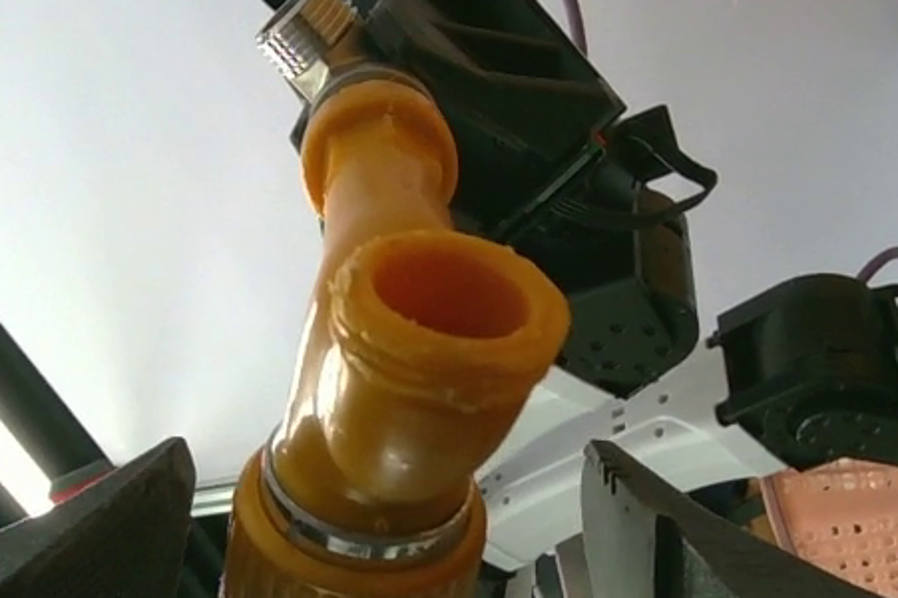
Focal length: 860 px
If the photo were flipped upside down, which of the spout or the silver-grey fitting would end up nearer the top edge?
1. the spout
2. the silver-grey fitting
1
Suppose someone stood far beyond both objects, looking straight back toward the camera. Which would be farther from them, the spout or the silver-grey fitting?
1. the spout
2. the silver-grey fitting
1
Suppose the silver-grey fitting gets bumped leftward in the photo. Does that move it toward the centre?
1. no
2. yes
1
Does `assert z(the silver-grey fitting) >= z(the spout)` pass, with z the distance along the camera's optical axis?
1. no
2. yes
2
If objects were handed over in order from the top of the image to the bottom, which of the silver-grey fitting or the spout would be handed over last?
1. the spout
2. the silver-grey fitting
1
